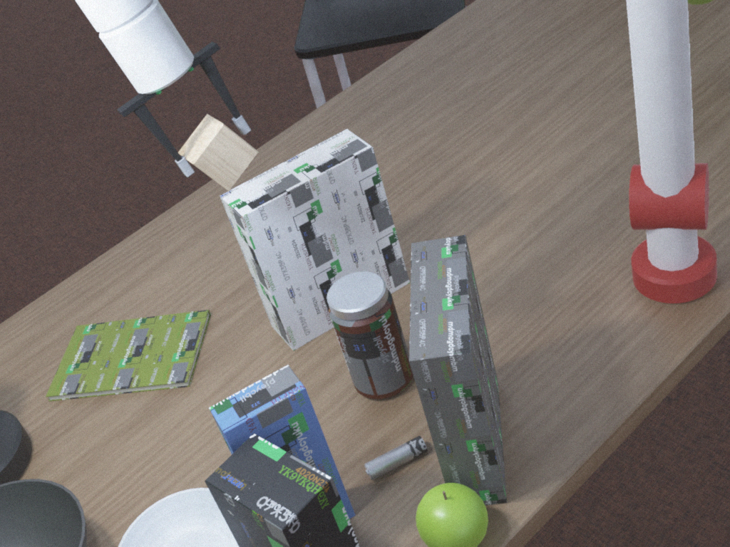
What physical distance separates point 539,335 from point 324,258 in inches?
10.30

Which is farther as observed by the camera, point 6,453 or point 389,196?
point 389,196

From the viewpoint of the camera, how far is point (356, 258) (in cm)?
120.9

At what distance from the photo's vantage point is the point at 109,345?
1.304m

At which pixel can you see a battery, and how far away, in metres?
(396, 457), 1.039 metres

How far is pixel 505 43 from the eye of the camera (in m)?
1.687

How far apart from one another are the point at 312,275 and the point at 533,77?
23.39 inches

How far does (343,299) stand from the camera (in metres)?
1.061

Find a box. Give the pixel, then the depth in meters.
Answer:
[455,367], 0.869 meters

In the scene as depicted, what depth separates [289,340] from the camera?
3.983 feet

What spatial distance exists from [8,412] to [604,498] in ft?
3.693

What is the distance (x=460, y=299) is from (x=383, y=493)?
0.790ft

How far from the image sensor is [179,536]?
3.421ft

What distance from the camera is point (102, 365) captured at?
4.184 feet

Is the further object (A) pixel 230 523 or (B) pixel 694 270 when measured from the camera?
(B) pixel 694 270

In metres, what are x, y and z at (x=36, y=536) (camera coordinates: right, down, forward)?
(-0.347, 0.278, 1.076)

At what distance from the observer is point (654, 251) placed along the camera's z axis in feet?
3.691

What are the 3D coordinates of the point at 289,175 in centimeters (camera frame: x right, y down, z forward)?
(-8.5, -11.0, 114.0)
